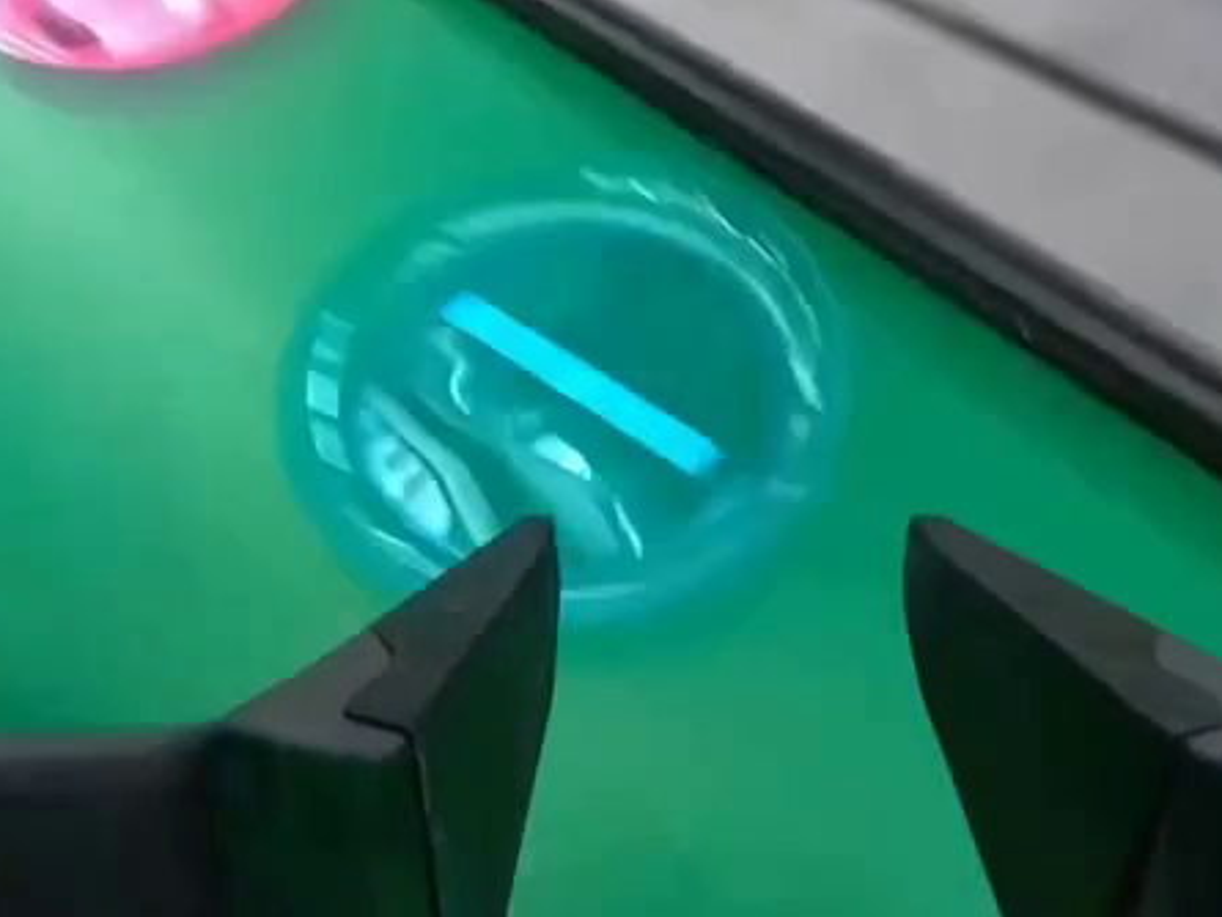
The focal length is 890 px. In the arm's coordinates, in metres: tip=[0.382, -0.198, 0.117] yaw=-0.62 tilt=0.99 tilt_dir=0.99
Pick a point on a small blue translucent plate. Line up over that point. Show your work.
Small blue translucent plate: pixel (578, 426)
Going straight down, the gripper lands at: (721, 803)
Offset right in the picture ~ -0.036 m
Offset up in the picture ~ 0.100 m
Picture right, in the arm's axes = (cos(yaw), sin(yaw)) = (cos(-0.62), sin(-0.62)) = (0.814, -0.581)
Picture up, in the arm's axes = (-sin(yaw), cos(yaw)) = (0.581, 0.814)
Move = offset right * picture right + offset up * picture up = -0.036 * (0.814, -0.581) + 0.100 * (0.581, 0.814) = (0.029, 0.102) m
Goal = tip + move = (0.382, -0.198) + (0.029, 0.102) = (0.411, -0.096) m
Distance to move = sqrt(0.029**2 + 0.102**2) = 0.106 m
Lined up already (within 0.02 m)? 0.106 >= 0.02, so no
